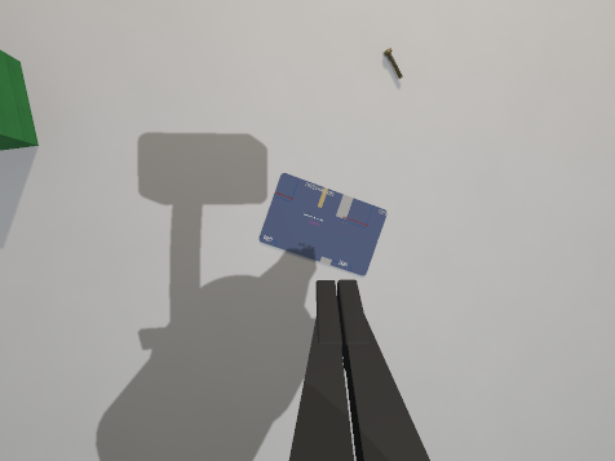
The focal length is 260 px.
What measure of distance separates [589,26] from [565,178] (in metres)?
0.126

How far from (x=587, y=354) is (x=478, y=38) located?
0.917ft

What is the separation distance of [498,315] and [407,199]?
0.123m

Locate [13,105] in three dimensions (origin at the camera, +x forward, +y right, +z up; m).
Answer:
(0.165, -0.182, 0.078)

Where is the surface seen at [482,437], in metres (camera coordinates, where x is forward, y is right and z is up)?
(0.216, 0.146, -0.171)

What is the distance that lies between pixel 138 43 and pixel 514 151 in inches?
11.49

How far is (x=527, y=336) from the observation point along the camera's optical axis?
0.215 m

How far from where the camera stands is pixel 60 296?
7.23 inches

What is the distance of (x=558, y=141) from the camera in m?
0.209

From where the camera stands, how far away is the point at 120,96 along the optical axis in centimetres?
18.0

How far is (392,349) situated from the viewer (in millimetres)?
206

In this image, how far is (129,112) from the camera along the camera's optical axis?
181 mm

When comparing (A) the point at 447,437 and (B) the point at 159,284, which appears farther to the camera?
(A) the point at 447,437

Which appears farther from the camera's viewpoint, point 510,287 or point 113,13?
point 510,287

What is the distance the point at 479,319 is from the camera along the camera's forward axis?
21.1 cm

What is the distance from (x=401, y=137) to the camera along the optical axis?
0.198 m
